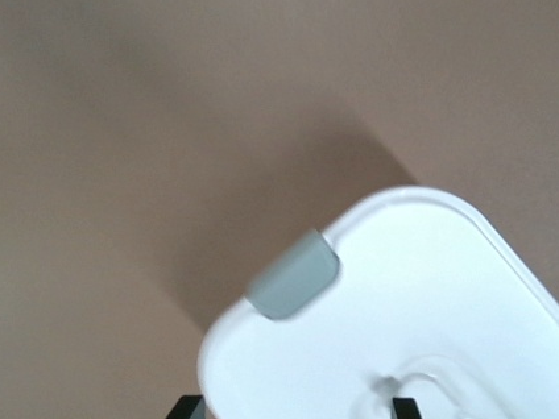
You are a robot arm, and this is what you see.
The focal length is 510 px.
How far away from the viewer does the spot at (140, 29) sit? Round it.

Around 48 centimeters.

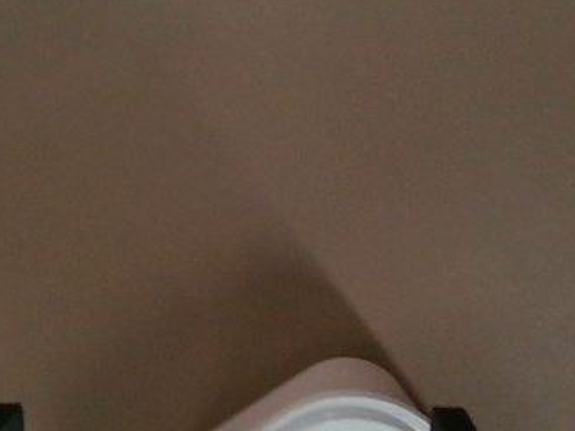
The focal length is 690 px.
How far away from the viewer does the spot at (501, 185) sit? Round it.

Around 49 centimeters.

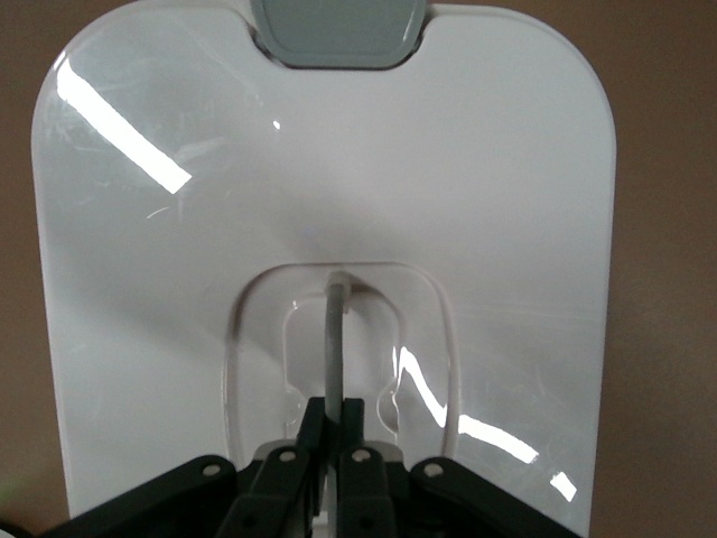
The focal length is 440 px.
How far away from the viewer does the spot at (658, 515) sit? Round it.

Around 36 centimeters.

